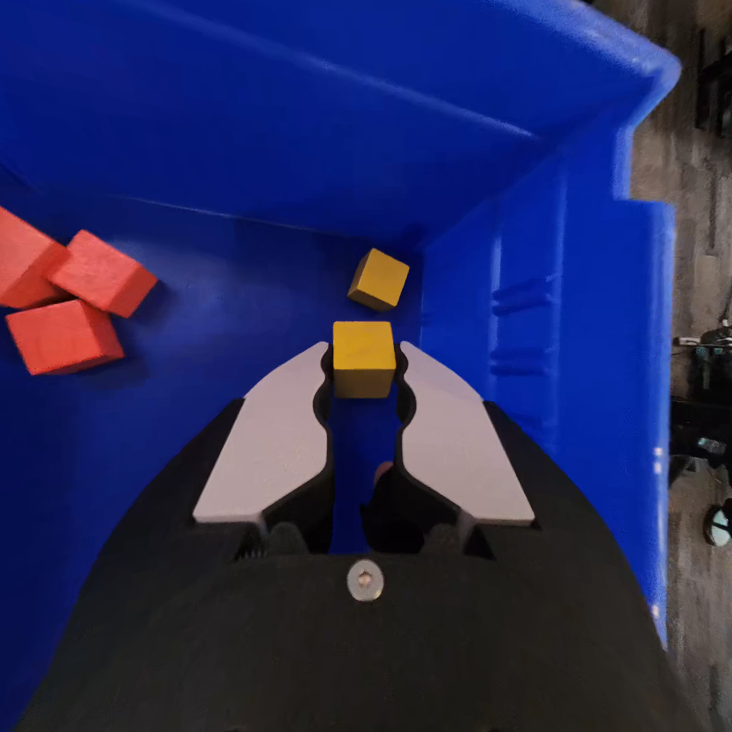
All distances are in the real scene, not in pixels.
I'd like to know the distance between the point at (705, 31) and the point at (75, 188).
325.3 centimetres.
Determine the distance from the point at (602, 132) to the point at (686, 579).
281.7 centimetres.
Which is closer to where the photo was taken from, the point at (75, 188) or the point at (605, 42)?
The point at (605, 42).
Can you measure the point at (605, 42) to the point at (455, 262)?
7.8 centimetres.
How much distance separates the camera from the point at (705, 31)?
178.1 centimetres.
Relative to the camera, is the point at (686, 579) farther off than the point at (602, 132)?
Yes.
which one is more distant the point at (455, 262) or the point at (299, 57)
The point at (455, 262).
